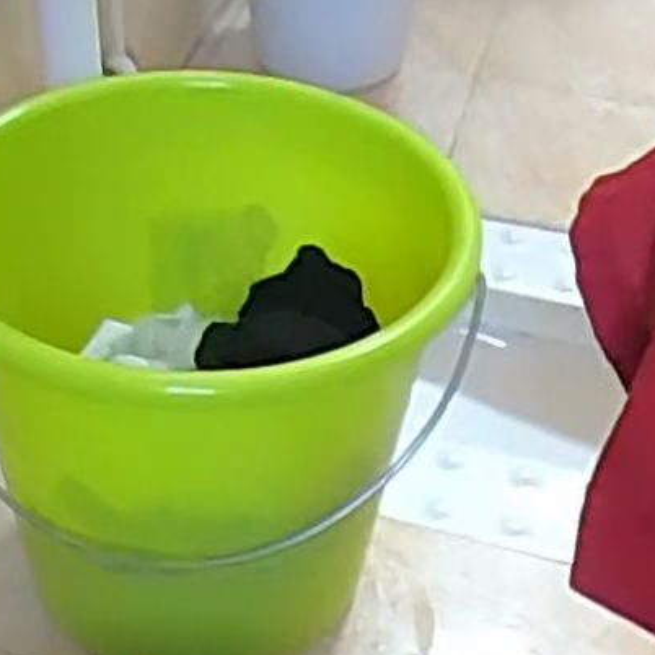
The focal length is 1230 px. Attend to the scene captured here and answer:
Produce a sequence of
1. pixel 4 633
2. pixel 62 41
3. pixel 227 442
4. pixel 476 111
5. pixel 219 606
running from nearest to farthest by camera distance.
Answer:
pixel 227 442 < pixel 219 606 < pixel 4 633 < pixel 62 41 < pixel 476 111

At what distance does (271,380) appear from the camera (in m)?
0.600

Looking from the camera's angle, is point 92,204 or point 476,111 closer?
point 92,204

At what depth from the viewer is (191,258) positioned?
883 millimetres

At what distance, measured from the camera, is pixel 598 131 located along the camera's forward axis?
133.0 centimetres

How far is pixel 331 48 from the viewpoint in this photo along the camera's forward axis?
1.511 m

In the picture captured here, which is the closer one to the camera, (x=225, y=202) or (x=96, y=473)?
(x=96, y=473)

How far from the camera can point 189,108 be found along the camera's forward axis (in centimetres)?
79.8

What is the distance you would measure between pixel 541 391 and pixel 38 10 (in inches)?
22.68

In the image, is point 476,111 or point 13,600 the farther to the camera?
point 476,111

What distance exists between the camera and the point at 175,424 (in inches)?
23.74

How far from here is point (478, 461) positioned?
0.982 m

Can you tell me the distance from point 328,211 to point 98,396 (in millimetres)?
304

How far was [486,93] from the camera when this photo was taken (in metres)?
1.419

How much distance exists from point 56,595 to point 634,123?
84.6cm

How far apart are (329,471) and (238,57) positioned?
94.4cm

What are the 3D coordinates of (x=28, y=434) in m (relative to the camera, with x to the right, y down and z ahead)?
(-0.158, 0.056, 0.641)

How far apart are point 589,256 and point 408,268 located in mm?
357

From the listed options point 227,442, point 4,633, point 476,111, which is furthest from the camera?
point 476,111

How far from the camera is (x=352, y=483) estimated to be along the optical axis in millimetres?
674

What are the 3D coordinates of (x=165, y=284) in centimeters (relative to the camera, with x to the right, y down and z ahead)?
(-11.7, -3.1, 89.5)

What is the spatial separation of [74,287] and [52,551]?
0.750ft

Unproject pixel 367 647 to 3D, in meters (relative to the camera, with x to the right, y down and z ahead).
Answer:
(0.028, 0.221, 0.835)
